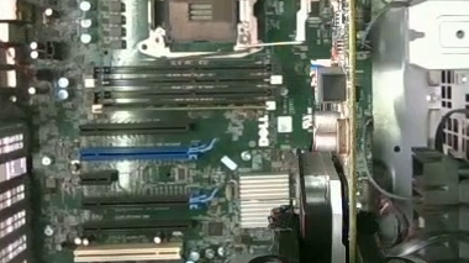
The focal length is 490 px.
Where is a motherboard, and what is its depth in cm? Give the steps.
Position in the image: (183, 63)
Opposite edges: (27, 97), (370, 92)
Span in pixels = sqrt((370 - 27)^2 + (97 - 92)^2) = 343 px
True span ≈ 28.5 cm
Depth = focal length * true span / span in pixels = 490 * 28.5 / 343 = 40.7 cm
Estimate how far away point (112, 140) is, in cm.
40.0
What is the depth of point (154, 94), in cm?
40.1
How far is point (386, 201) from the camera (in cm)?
41.3
